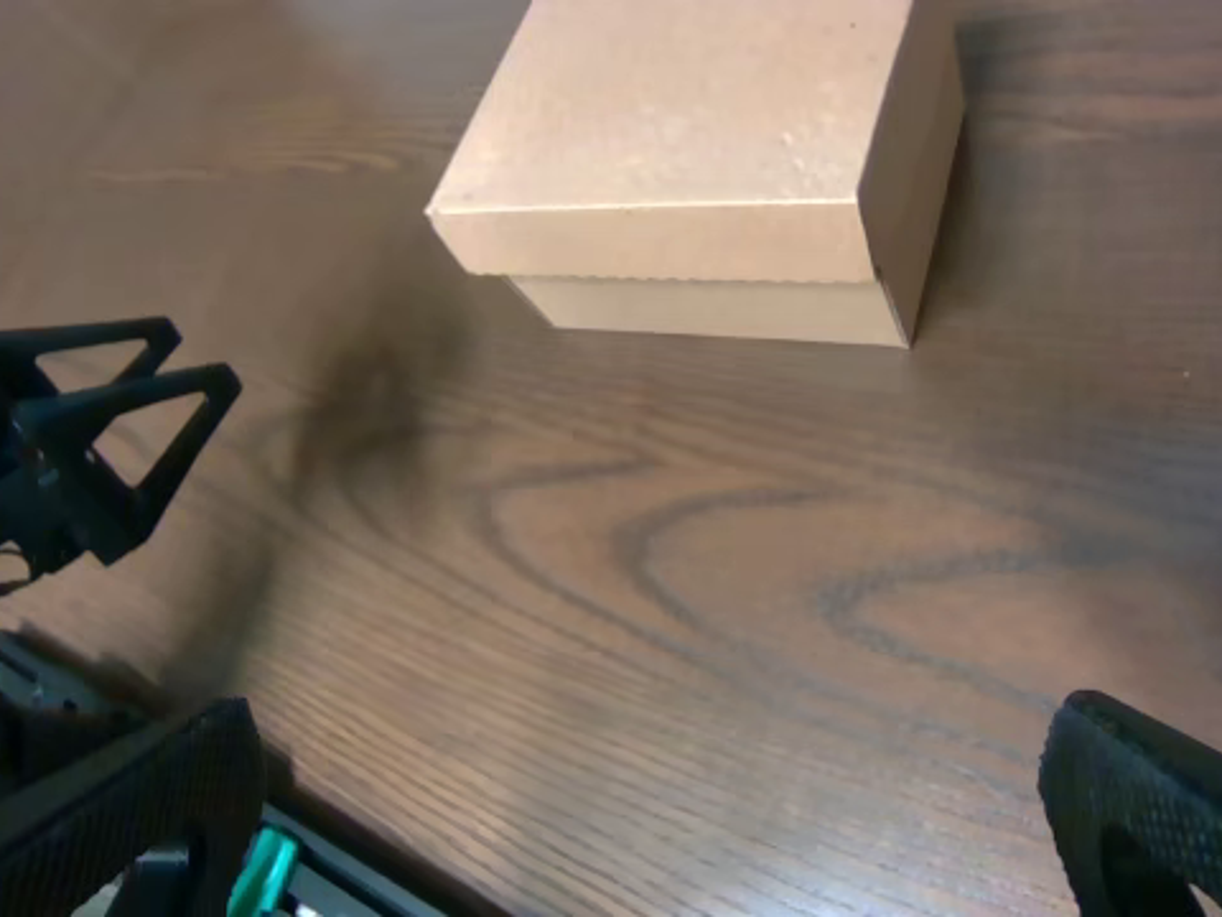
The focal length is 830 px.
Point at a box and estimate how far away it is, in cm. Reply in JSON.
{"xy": [696, 179], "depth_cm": 30.1}
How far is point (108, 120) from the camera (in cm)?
86.9
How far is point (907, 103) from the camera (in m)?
0.303
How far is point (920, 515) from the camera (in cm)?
32.2
